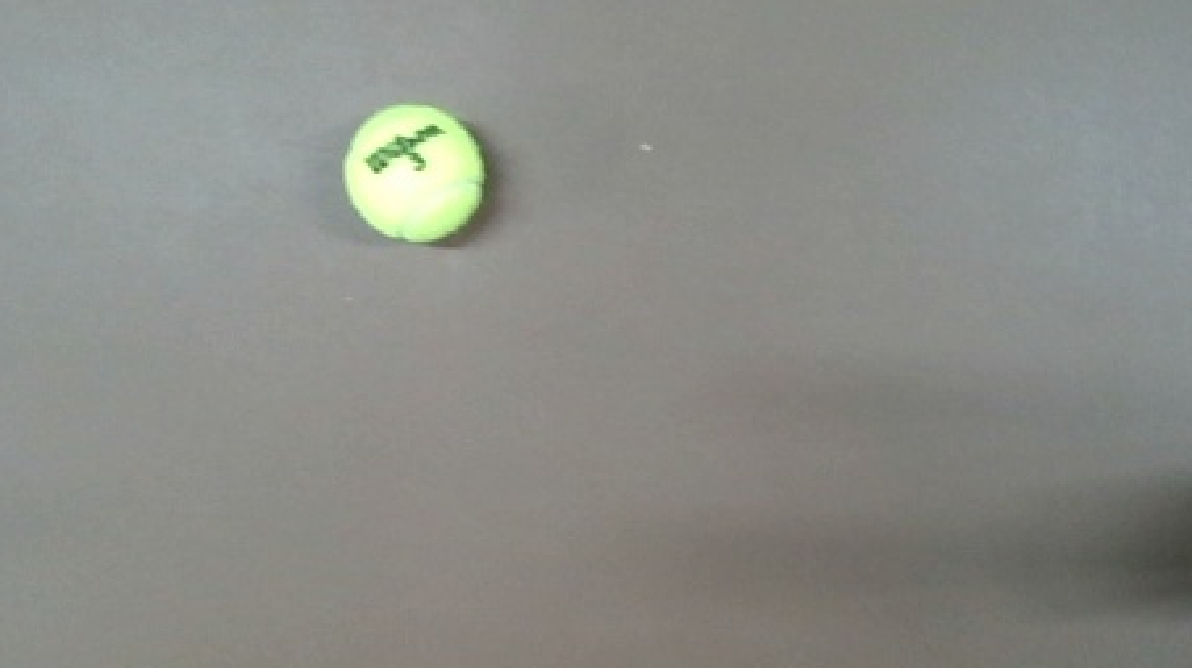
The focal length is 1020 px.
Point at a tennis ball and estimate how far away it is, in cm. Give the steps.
Position in the image: (414, 169)
Endpoints: (346, 173), (482, 173)
Apparent size = 482 - 346 = 136 px
Real size ≈ 6.8 cm
Distance = focal length * real size / apparent size = 1020 * 6.8 / 136 = 51.0 cm
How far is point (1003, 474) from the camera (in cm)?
58.6
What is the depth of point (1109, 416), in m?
0.578
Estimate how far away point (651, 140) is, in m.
0.553
